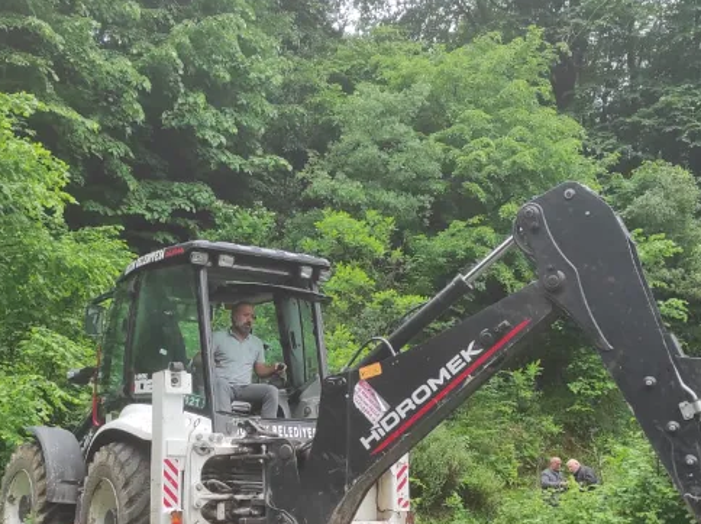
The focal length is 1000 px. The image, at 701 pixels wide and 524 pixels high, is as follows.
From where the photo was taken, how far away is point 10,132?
959 centimetres

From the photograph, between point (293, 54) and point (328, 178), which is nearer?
point (328, 178)

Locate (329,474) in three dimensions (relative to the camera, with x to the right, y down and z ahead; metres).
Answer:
(-0.11, 1.16, 5.37)

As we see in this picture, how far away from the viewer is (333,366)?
13.1m

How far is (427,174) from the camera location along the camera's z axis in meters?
16.1

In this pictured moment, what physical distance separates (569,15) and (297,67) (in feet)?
18.2

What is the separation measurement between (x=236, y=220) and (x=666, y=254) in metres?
6.85

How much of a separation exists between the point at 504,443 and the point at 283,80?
24.9 feet

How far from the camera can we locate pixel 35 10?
14.0m

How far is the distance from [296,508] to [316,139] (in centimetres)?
1375

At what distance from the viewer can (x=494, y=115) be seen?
1718 cm

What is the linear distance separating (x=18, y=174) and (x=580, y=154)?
1121 centimetres

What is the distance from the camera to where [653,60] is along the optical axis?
22.2 metres

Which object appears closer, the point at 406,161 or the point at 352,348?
the point at 352,348

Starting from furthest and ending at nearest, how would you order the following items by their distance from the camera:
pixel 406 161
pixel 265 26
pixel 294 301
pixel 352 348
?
1. pixel 265 26
2. pixel 406 161
3. pixel 352 348
4. pixel 294 301

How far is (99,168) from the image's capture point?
1582 centimetres

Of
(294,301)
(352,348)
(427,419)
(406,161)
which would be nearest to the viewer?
(427,419)

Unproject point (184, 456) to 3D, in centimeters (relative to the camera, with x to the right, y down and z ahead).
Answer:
(-97, 113, 571)

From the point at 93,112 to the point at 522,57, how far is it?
780 cm

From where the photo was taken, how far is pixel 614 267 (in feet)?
14.6

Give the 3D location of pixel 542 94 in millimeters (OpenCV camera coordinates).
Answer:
(3468, -3007, 18951)

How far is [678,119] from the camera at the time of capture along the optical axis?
20.2 meters

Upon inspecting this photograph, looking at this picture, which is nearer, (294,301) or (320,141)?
(294,301)
